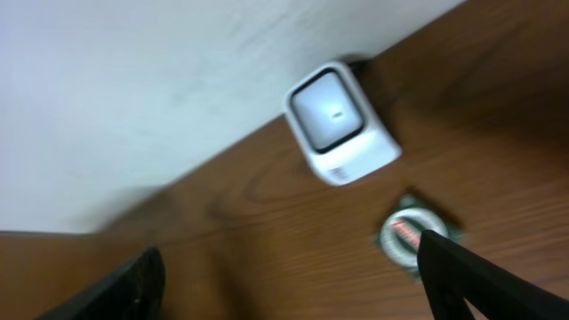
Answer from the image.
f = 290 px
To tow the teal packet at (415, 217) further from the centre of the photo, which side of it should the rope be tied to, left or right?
Right.
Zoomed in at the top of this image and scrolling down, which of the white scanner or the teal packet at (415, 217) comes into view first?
The white scanner.
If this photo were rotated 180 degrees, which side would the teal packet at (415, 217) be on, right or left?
Left.
